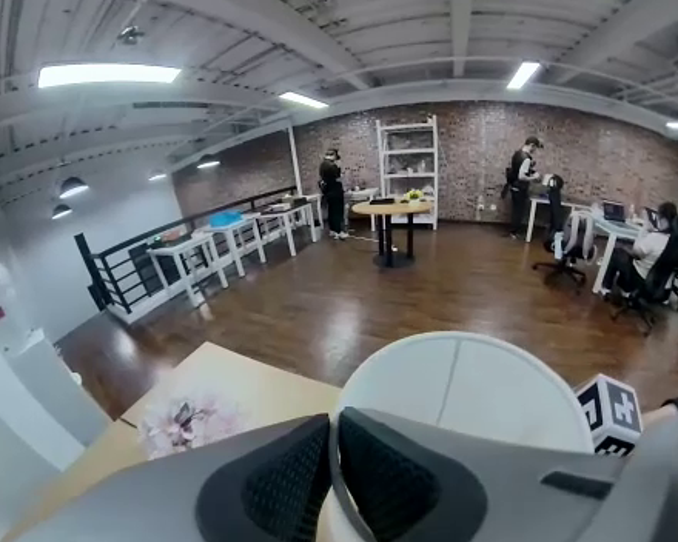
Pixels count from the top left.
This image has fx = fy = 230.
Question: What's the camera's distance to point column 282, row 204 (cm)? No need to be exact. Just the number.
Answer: 352

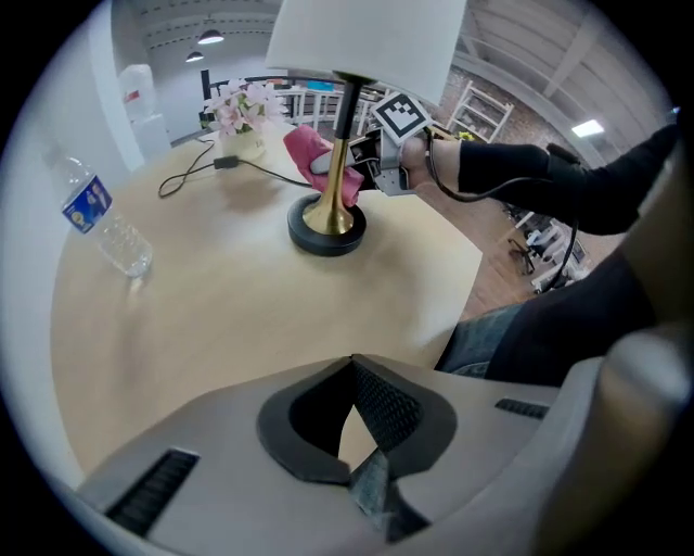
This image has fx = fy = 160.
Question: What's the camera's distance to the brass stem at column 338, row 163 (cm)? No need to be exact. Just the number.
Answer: 17

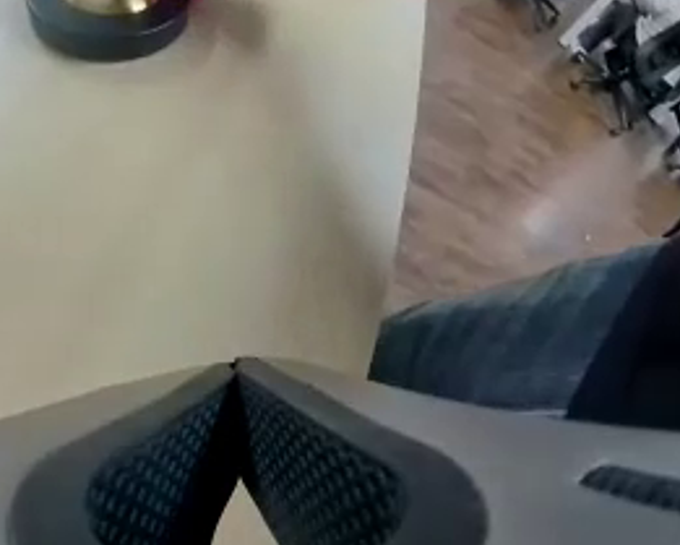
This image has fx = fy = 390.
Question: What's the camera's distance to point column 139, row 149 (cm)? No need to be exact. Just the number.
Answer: 20

